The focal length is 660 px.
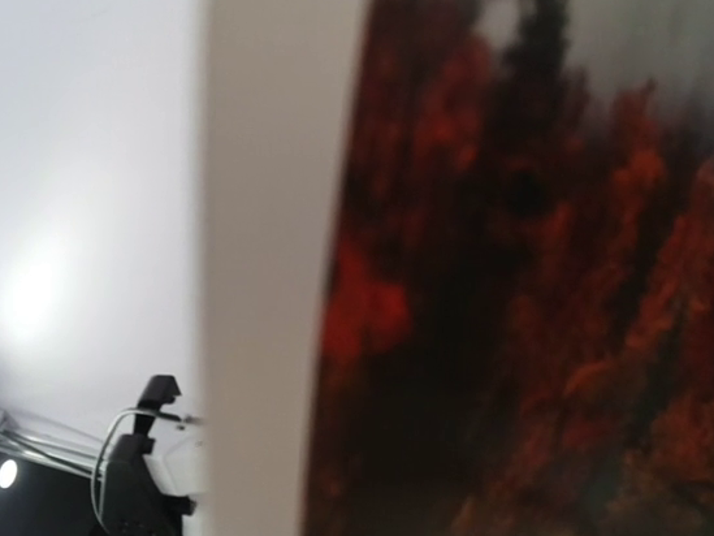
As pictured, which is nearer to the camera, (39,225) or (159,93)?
(159,93)

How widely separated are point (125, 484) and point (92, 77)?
0.36m

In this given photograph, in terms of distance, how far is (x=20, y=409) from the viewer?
863 mm

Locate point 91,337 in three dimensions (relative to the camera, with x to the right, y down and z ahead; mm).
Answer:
(-318, 84, 759)

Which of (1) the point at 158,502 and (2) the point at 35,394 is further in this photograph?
(2) the point at 35,394

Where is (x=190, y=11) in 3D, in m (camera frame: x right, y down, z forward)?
(-0.140, -0.217, 0.528)

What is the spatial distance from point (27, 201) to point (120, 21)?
238 mm

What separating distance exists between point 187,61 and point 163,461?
1.097 ft

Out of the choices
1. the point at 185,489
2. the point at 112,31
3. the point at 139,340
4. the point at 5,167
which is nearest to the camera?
the point at 185,489

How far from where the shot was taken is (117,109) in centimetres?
58.7

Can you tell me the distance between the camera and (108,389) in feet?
2.65

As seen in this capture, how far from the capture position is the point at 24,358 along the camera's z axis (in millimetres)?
801

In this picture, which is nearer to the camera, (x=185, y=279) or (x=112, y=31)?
(x=112, y=31)

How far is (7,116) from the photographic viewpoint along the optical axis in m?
0.60

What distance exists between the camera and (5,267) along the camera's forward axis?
71.7cm

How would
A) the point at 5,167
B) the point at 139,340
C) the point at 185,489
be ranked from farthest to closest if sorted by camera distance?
the point at 139,340, the point at 5,167, the point at 185,489

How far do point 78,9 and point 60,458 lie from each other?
62.6 cm

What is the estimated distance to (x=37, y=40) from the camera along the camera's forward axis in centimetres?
55.5

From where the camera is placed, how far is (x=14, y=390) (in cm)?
84.2

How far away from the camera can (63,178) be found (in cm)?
63.7

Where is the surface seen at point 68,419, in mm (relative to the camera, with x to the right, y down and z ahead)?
(-397, 210, 857)

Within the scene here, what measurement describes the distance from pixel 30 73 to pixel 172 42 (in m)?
0.15

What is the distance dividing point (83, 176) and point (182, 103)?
14.2 cm
